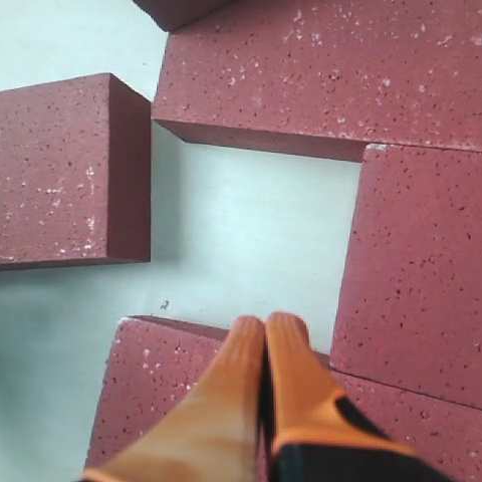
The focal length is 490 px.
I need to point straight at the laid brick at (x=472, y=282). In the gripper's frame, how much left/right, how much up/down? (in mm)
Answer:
right by 97, down by 38
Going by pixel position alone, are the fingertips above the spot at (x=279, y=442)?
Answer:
Yep.
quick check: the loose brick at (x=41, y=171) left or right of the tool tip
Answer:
left
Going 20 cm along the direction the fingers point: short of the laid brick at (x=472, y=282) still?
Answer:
Nope.
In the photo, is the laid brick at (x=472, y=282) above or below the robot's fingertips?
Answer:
Above.
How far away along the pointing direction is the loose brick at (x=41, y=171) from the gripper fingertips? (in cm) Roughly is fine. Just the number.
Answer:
21
